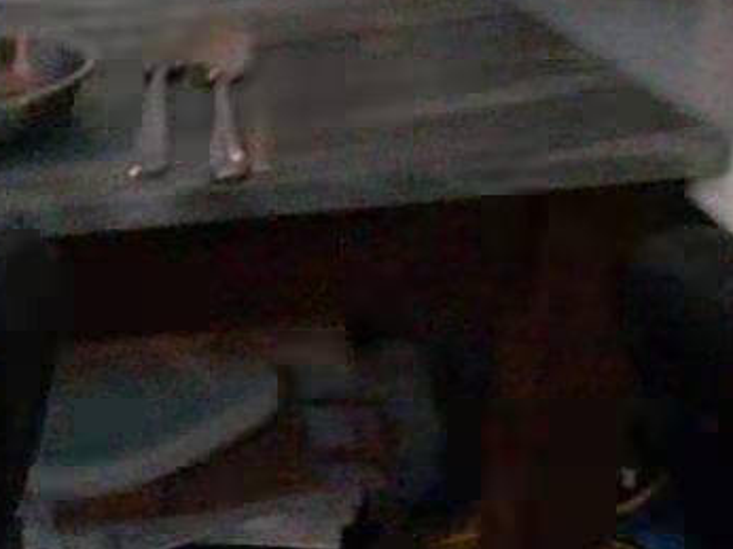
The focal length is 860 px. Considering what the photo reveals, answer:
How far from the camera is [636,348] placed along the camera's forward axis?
0.341 feet

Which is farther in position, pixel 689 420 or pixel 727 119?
pixel 727 119

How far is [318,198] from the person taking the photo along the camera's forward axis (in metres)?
0.36

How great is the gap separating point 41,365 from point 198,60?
435 millimetres

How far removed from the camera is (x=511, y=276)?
1.272 ft

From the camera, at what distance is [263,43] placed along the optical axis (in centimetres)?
53.2

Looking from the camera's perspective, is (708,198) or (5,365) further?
(708,198)

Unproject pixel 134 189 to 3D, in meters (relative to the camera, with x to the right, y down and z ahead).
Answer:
(-0.096, -0.035, 0.348)

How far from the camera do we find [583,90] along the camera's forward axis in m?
0.44

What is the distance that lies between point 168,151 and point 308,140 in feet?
0.21

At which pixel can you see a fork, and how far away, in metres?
[155,115], 0.413 metres

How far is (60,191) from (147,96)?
111 mm

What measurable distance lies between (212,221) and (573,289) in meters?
0.16

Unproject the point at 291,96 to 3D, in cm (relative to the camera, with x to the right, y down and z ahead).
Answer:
(-4.0, -9.4, 44.4)

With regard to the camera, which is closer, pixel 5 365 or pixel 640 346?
pixel 5 365

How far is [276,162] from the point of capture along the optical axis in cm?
37.2

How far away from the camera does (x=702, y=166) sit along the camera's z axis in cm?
37.0

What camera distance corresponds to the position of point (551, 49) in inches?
19.88
